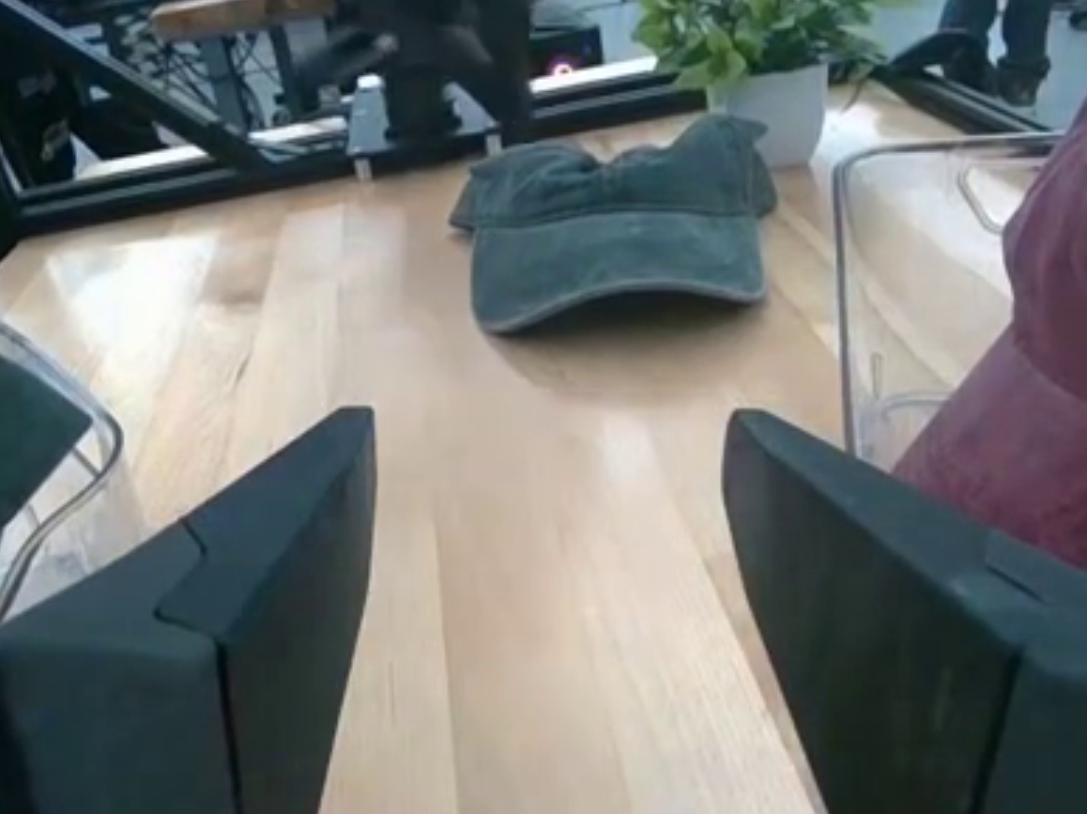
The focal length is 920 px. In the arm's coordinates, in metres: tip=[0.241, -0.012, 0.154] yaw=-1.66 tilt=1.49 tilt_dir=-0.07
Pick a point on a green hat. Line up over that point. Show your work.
Green hat: at (623, 223)
Where the gripper would land: below the picture
Error right in the picture ≈ 0.051 m
Error up in the picture ≈ 0.364 m
Picture right, in the arm's axes = (cos(yaw), sin(yaw)) = (cos(-1.66), sin(-1.66)) = (-0.089, -0.996)
Picture up, in the arm's axes = (-sin(yaw), cos(yaw)) = (0.996, -0.089)
Move = error right · picture right + error up · picture up = 0.051 · (-0.089, -0.996) + 0.364 · (0.996, -0.089) = (0.358, -0.083) m
Goal = tip + move = (0.241, -0.012) + (0.358, -0.083) = (0.599, -0.095) m
Distance to move = √(0.358² + (-0.083)²) = 0.367 m
Lined up to begin with (within 0.02 m)? 0.367 ≥ 0.02, so no
